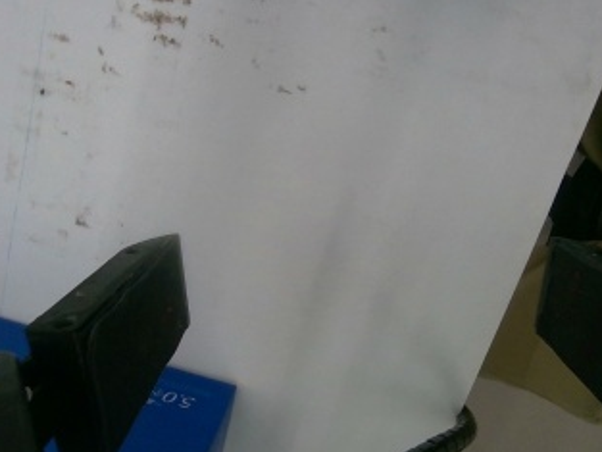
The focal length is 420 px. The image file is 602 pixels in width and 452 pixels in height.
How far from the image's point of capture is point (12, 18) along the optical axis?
9.26 inches

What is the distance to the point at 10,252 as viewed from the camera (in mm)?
263

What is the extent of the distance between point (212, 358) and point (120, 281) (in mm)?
207

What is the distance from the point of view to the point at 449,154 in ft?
0.746

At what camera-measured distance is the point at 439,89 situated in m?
0.221

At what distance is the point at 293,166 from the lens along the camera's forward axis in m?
0.236

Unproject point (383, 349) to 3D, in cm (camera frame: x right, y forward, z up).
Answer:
(5.1, 25.3, -7.5)

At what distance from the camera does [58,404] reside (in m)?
0.062

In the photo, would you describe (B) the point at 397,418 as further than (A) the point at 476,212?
Yes

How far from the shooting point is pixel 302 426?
26.8cm

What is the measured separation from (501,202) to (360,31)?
12.1cm

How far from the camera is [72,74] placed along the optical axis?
0.238 meters

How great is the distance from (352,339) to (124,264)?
0.641 ft

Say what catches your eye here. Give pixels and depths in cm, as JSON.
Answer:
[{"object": "blue cardboard box", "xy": [156, 416], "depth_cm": 22.4}]

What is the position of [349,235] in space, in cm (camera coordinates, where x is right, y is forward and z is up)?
(2.8, 24.1, -0.6)

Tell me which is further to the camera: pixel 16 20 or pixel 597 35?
pixel 16 20

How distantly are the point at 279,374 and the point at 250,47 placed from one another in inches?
7.60

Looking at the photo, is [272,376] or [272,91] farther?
[272,376]
